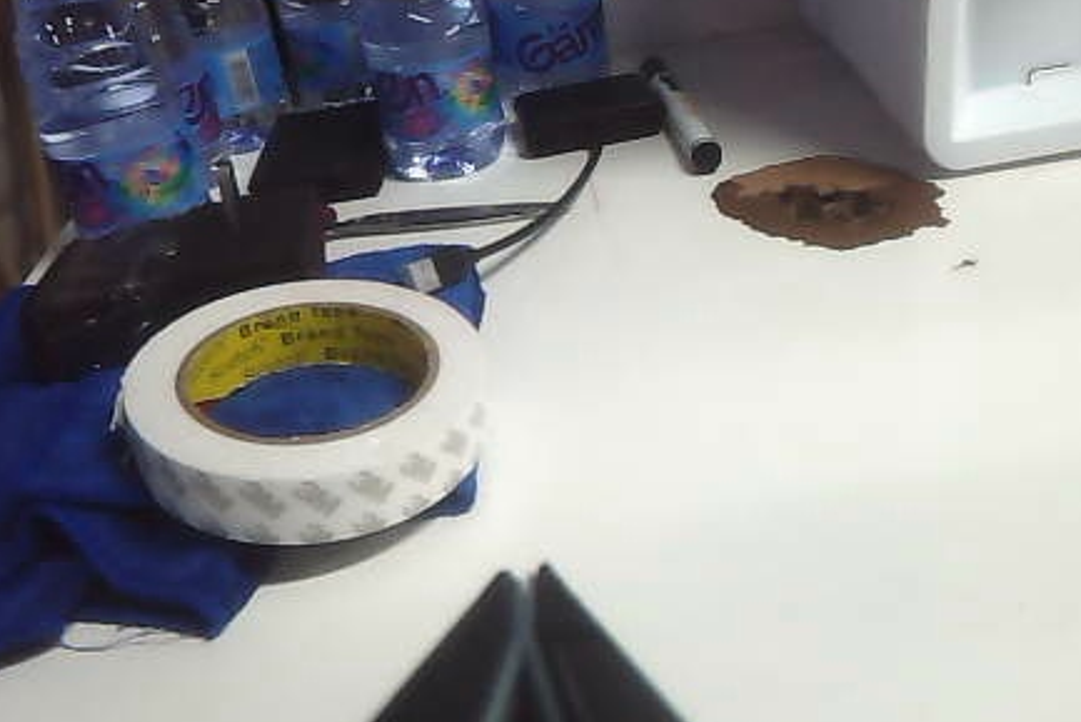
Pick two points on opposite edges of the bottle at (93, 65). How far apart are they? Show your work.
Real size ≈ 5.8 cm
Edges: (27, 89), (152, 45)
Apparent size = sqrt((152 - 27)^2 + (89 - 45)^2) = 133 px
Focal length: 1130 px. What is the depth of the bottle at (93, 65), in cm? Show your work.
Distance = focal length * real size / apparent size = 1130 * 5.8 / 133 = 49.3 cm
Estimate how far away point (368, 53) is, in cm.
57.8
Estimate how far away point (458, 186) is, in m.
0.585
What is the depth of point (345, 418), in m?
0.364
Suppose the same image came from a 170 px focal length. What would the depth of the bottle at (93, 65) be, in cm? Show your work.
Distance = focal length * real size / apparent size = 170 * 5.8 / 133 = 7.4 cm
